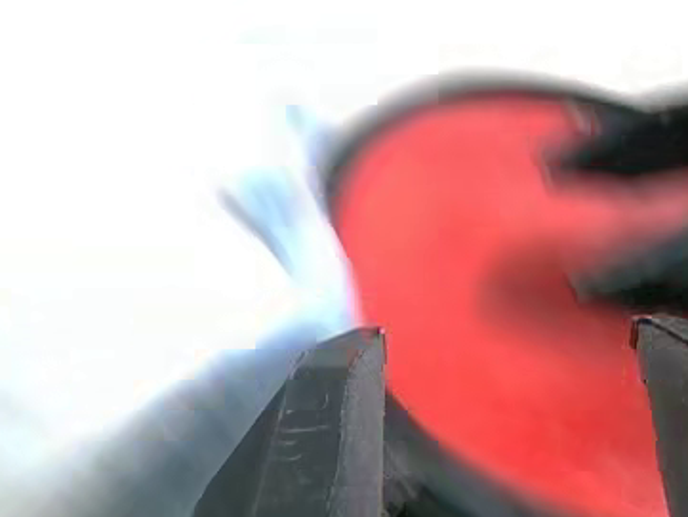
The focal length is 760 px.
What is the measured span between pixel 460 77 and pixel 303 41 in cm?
5.5

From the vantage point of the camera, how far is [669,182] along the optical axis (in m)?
0.205

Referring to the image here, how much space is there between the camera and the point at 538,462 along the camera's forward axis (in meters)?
0.166

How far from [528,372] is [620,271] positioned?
0.039 metres

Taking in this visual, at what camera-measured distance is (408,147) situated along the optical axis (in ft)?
0.724

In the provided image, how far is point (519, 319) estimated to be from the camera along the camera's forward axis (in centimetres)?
19.3

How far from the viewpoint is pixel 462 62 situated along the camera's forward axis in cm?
26.4

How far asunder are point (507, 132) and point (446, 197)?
0.037 metres

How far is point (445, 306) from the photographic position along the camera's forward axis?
19.0 cm

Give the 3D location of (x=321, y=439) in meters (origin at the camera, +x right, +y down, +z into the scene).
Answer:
(-0.002, 0.018, 0.074)

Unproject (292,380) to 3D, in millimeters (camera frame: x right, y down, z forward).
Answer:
(-5, 13, 84)

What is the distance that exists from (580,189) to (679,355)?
141mm

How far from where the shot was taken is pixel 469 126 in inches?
9.09

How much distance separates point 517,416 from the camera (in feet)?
0.568

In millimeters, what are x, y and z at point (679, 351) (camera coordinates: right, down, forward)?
(42, 12, 89)

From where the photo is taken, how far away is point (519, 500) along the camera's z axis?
15.8 cm
